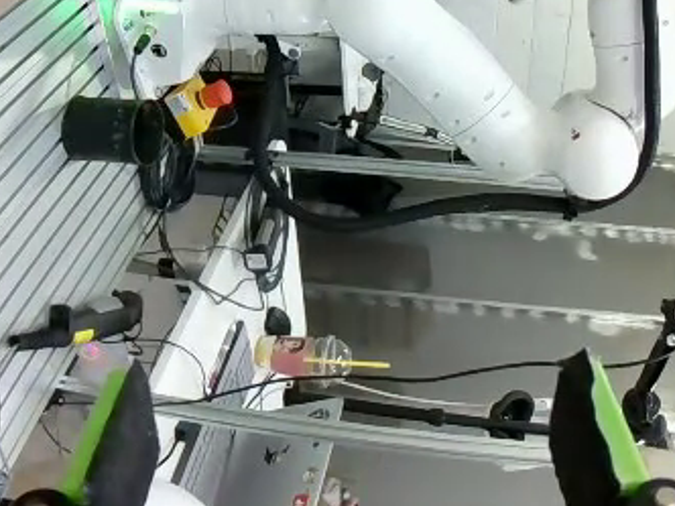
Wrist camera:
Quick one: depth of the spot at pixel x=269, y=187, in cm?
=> 128.2 cm
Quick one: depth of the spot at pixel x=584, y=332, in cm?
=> 322.3 cm
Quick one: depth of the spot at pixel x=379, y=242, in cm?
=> 381.3 cm
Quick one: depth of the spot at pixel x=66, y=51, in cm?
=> 81.1 cm
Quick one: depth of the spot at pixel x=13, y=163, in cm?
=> 74.6 cm
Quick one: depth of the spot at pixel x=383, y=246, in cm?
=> 379.5 cm
